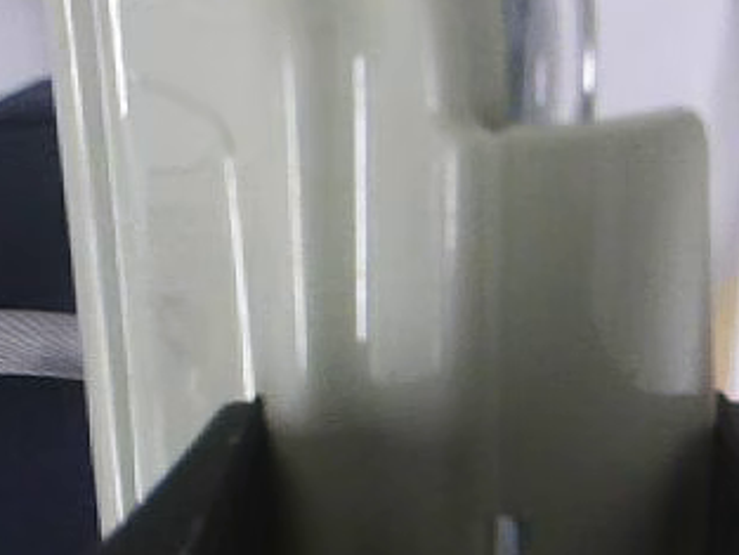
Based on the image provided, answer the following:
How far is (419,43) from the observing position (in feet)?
0.29

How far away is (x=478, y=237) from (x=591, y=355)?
0.01 metres

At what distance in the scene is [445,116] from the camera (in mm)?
89

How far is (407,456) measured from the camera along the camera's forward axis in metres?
0.10

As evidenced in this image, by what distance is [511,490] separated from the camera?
94 mm

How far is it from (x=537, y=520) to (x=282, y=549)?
25mm

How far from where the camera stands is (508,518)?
0.310ft

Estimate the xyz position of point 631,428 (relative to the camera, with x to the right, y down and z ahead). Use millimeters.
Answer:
(22, 13, 96)

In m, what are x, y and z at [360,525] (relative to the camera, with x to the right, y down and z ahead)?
(-0.001, 0.022, 0.103)

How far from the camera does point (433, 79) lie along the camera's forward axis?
8.9 cm

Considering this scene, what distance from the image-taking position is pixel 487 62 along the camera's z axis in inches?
3.50

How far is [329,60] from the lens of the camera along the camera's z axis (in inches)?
3.76

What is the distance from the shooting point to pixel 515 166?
88mm

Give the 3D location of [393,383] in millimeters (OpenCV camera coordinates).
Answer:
(2, 9, 96)
